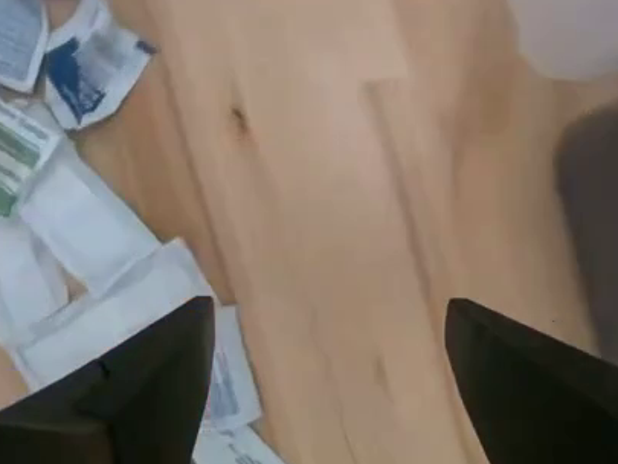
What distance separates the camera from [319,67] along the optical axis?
0.659ft

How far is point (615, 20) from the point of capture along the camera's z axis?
205mm

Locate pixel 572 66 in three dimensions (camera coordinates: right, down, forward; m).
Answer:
(0.107, -0.067, 0.205)

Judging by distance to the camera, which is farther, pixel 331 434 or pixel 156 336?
pixel 331 434

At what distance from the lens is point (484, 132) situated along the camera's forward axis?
0.20m

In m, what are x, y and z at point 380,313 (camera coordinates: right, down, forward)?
(0.029, 0.034, 0.206)

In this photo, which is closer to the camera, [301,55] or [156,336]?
[156,336]

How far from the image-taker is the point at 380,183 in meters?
0.20

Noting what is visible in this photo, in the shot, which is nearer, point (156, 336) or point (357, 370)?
point (156, 336)

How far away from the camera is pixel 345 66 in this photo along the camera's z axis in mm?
201

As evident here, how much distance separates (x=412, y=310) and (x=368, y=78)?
3.80 inches

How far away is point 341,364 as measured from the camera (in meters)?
0.21

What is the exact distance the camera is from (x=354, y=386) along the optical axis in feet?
0.68

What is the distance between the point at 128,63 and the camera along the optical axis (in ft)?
0.64

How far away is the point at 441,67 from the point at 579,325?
0.396 feet

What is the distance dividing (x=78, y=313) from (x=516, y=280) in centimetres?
18.1

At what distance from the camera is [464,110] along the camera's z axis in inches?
8.05

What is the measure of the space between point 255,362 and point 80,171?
105mm

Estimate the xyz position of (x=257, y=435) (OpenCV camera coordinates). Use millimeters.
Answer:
(-22, 85, 205)

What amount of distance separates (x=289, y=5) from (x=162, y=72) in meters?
0.06

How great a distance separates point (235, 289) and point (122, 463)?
0.14 m
